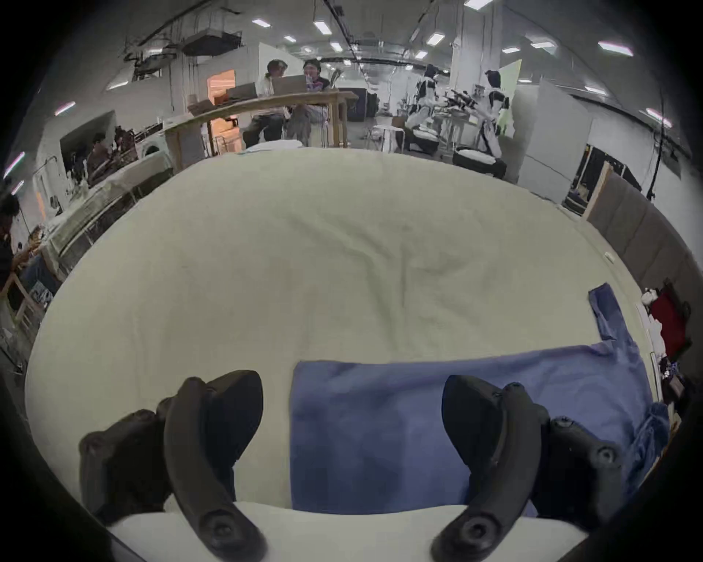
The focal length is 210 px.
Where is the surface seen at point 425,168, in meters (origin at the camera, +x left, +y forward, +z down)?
(-0.219, 0.539, -0.337)

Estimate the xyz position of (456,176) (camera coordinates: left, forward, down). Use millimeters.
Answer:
(-317, 530, -319)

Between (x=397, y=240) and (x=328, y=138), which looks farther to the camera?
(x=328, y=138)

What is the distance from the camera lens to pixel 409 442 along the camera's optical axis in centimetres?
11.3

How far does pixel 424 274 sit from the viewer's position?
0.226 m

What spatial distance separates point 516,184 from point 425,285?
3.178 meters

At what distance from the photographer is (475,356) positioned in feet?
0.520

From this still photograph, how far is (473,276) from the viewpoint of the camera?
0.230 meters

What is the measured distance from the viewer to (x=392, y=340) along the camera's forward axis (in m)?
0.169

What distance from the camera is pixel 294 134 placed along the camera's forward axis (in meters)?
1.685

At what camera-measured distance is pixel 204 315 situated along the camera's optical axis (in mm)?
172

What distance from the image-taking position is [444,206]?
0.359 m

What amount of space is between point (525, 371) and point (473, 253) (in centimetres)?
17.3

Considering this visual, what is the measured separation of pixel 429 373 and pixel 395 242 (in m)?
0.170

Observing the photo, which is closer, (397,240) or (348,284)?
(348,284)

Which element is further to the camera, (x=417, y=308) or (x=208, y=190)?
(x=208, y=190)

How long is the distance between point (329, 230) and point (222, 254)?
0.146 meters

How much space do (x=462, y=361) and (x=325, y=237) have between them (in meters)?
0.210

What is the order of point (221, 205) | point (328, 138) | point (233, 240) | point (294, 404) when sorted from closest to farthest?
point (294, 404), point (233, 240), point (221, 205), point (328, 138)

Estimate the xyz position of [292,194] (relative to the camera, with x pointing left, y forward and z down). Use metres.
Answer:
(0.111, 0.354, -0.160)

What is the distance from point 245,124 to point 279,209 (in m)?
7.016

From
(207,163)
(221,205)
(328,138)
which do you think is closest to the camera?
(221,205)

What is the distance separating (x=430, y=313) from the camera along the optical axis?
190mm
